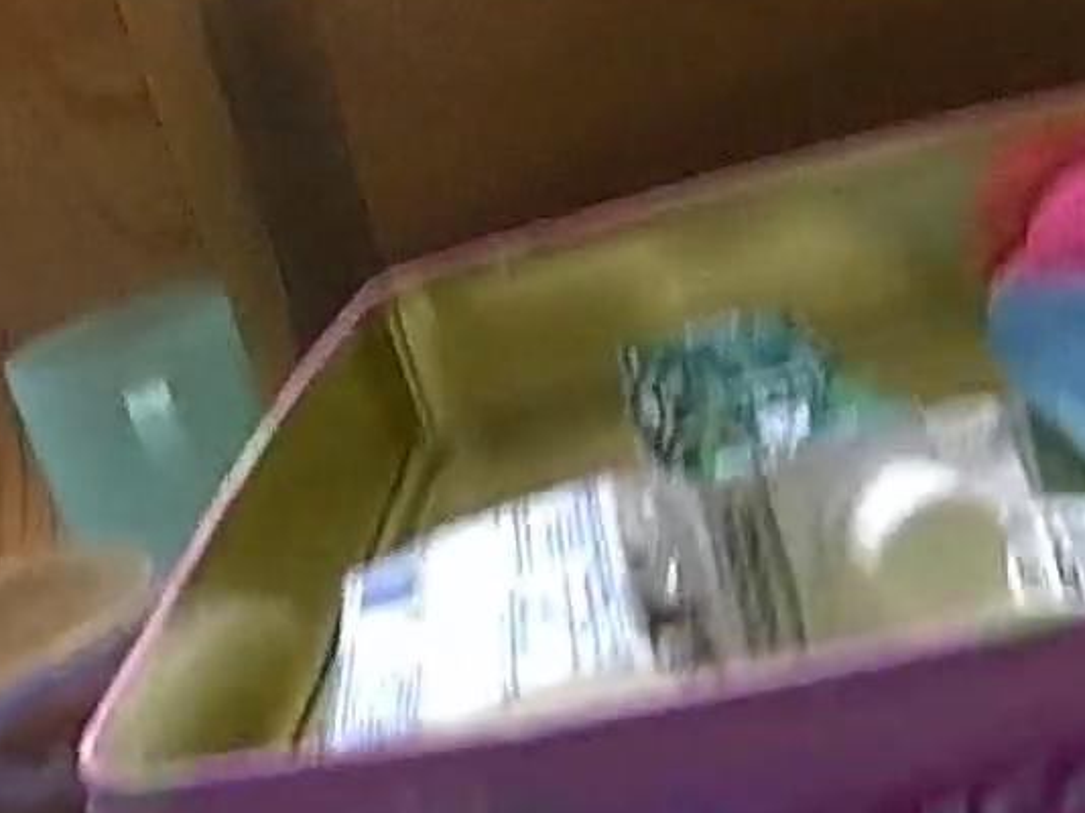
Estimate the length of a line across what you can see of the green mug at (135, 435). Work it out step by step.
True size ~ 7.3 cm
Opposite edges: (40, 473), (256, 389)
Size in the image = sqrt((256 - 40)**2 + (473 - 389)**2) = 232 px
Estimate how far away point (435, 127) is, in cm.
47.5
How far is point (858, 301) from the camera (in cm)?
45.3
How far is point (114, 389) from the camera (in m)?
0.43
